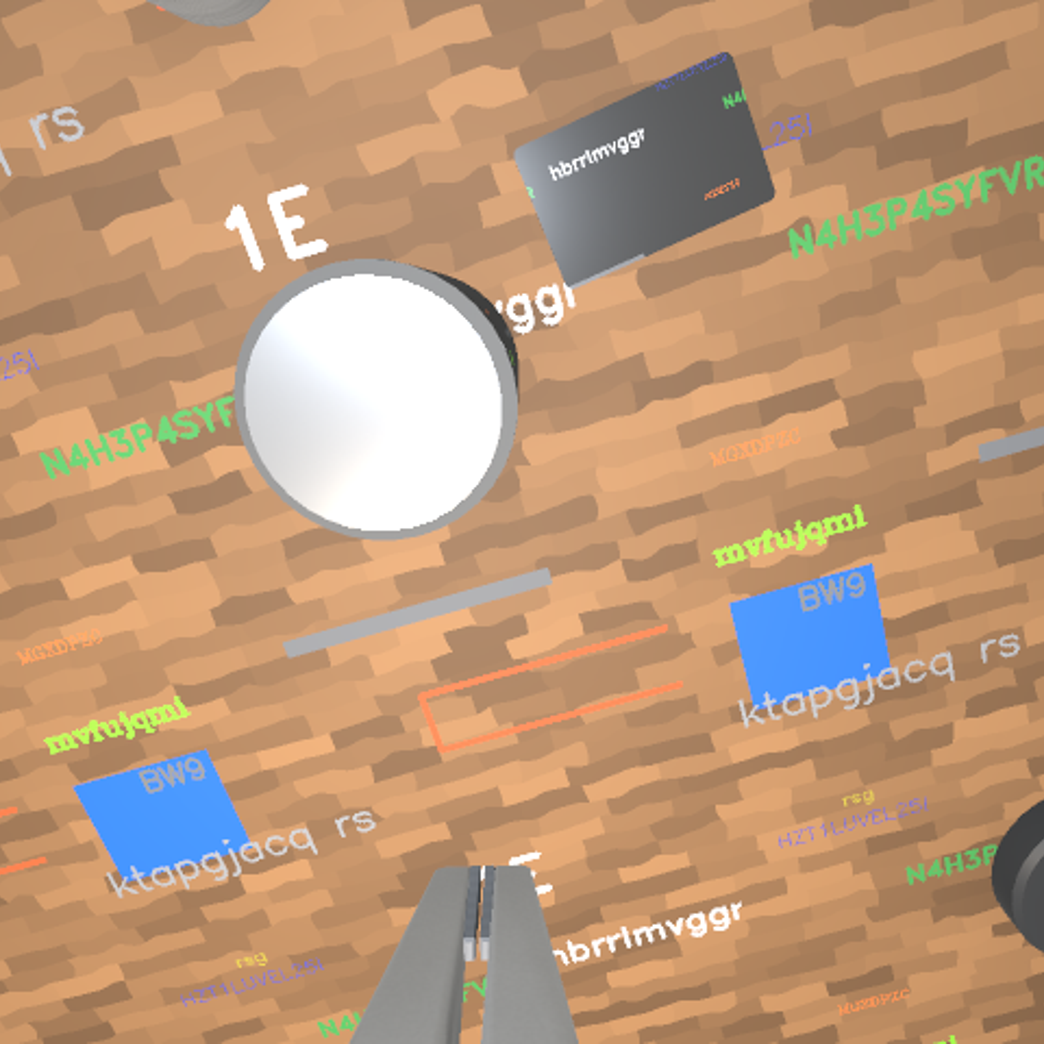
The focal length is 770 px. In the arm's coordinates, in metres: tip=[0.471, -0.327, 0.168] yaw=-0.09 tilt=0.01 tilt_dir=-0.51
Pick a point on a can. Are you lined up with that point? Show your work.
Can: at (379, 396)
Spot straight below the gripper: (504, 552)
Offset right in the image ≈ -0.028 m
Offset up in the image ≈ 0.079 m
Image right, in the arm's axes = (cos(yaw), sin(yaw)) = (cos(-0.09), sin(-0.09)) = (0.996, -0.090)
Image up, in the arm's axes = (-sin(yaw), cos(yaw)) = (0.090, 0.996)
Move = offset right * image right + offset up * image up = -0.028 * (0.996, -0.090) + 0.079 * (0.090, 0.996) = (-0.021, 0.081) m
Target = tip + move = (0.471, -0.327) + (-0.021, 0.081) = (0.450, -0.246) m
Distance to move = sqrt((-0.021)^2 + 0.081^2) = 0.084 m
Lined up (within 0.02 m)? 0.084 >= 0.02, so no
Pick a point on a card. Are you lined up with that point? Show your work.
Card: at (647, 170)
Spot straight below the gripper: (504, 552)
Offset right in the image ≈ 0.056 m
Offset up in the image ≈ 0.149 m
Image right, in the arm's axes = (cos(yaw), sin(yaw)) = (cos(-0.09), sin(-0.09)) = (0.996, -0.090)
Image up, in the arm's axes = (-sin(yaw), cos(yaw)) = (0.090, 0.996)
Move = offset right * image right + offset up * image up = 0.056 * (0.996, -0.090) + 0.149 * (0.090, 0.996) = (0.069, 0.143) m
Target = tip + move = (0.471, -0.327) + (0.069, 0.143) = (0.540, -0.184) m
Distance to move = sqrt(0.069^2 + 0.143^2) = 0.159 m
Lined up (within 0.02 m)? 0.159 >= 0.02, so no
